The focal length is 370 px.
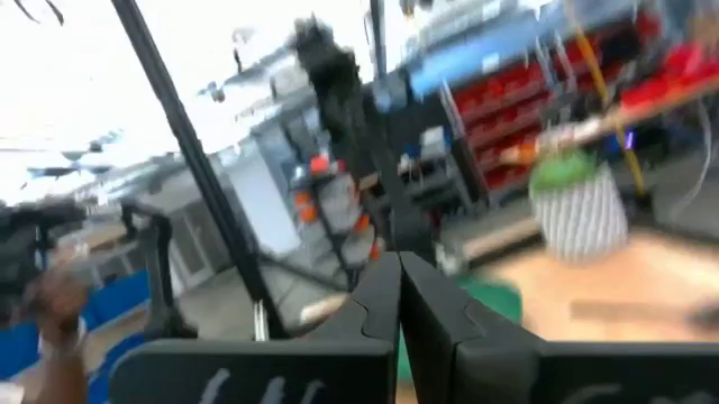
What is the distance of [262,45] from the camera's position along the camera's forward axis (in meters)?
3.836

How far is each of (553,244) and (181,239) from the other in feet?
18.385

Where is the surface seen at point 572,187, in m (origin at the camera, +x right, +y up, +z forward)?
(0.338, 0.024, 0.578)

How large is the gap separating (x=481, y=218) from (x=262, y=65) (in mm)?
3007

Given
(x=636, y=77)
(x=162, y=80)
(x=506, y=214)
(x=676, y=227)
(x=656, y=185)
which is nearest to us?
(x=676, y=227)

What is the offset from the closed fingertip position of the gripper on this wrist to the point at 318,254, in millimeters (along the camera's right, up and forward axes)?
(-331, -369, 2630)

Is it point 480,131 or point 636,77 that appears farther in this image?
point 480,131

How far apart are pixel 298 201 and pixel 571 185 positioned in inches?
89.18

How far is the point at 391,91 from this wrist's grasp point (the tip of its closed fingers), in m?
0.405

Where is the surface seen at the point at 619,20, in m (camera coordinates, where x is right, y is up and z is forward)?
(2.514, 1.771, 3.498)

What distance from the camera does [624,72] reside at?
3.475 metres

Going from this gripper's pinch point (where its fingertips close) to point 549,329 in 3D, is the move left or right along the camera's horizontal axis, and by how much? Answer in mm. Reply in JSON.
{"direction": "right", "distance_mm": 228}

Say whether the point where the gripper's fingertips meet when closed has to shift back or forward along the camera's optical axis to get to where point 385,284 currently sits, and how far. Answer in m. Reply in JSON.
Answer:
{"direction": "back", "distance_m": 0.029}

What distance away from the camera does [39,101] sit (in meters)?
3.408

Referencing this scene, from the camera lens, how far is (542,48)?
379.1 centimetres

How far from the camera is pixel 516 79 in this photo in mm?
3905

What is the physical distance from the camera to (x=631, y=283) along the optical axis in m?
0.473

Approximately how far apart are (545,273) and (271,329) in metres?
0.546

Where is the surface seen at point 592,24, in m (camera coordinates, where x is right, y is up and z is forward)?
(2.311, 1.784, 3.589)

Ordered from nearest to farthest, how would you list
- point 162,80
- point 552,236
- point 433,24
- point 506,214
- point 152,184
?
point 552,236
point 162,80
point 506,214
point 433,24
point 152,184

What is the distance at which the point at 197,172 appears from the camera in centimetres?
73.8

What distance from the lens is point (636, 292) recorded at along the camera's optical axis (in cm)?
45.1

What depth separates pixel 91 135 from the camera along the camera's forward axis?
401.5cm

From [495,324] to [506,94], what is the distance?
4.331 m

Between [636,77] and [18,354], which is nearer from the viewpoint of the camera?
[18,354]

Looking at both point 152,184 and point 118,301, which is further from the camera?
point 152,184

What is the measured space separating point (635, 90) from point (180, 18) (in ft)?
11.923
